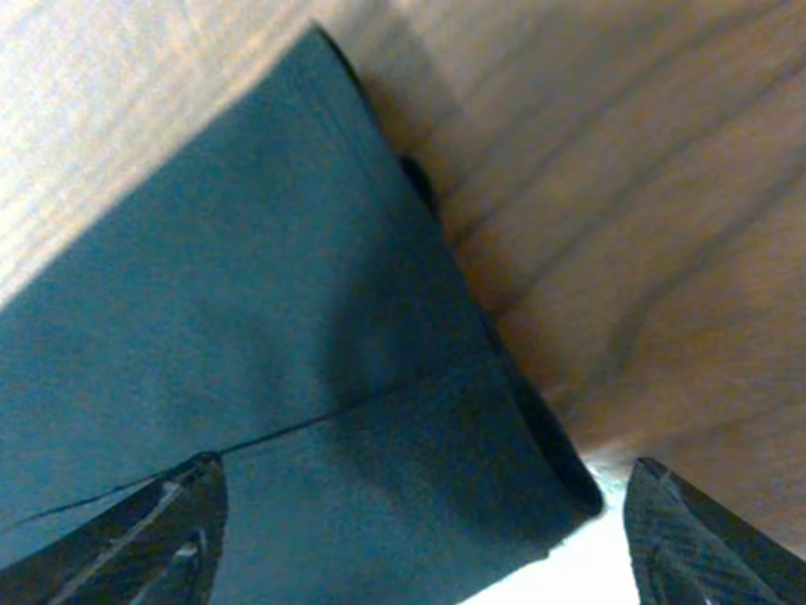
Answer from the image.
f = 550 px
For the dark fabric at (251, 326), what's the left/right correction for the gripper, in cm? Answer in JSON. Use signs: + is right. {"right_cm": -4.8}
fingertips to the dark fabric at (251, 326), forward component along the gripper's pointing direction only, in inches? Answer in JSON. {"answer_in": 2.4}
